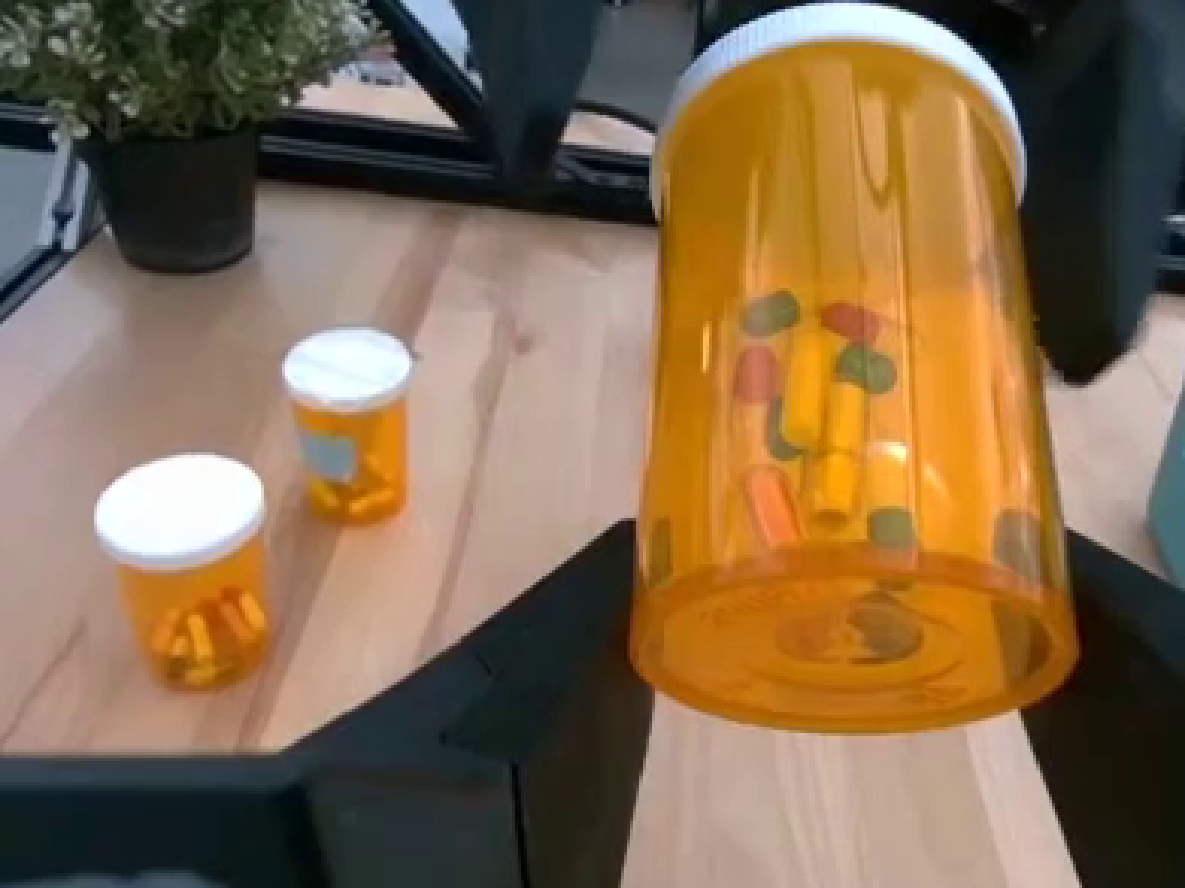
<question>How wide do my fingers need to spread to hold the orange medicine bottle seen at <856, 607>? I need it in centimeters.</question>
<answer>approx. 3.6 centimeters</answer>
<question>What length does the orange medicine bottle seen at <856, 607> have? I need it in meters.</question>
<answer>approx. 0.075 meters</answer>
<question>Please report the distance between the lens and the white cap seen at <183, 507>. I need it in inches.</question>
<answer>approx. 11.4 inches</answer>
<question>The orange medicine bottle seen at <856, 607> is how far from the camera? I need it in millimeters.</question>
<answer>approx. 79 millimeters</answer>
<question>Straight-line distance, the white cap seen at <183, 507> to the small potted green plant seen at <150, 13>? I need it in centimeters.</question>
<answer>approx. 22.0 centimeters</answer>
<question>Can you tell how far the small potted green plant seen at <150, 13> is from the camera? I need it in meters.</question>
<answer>approx. 0.388 meters</answer>
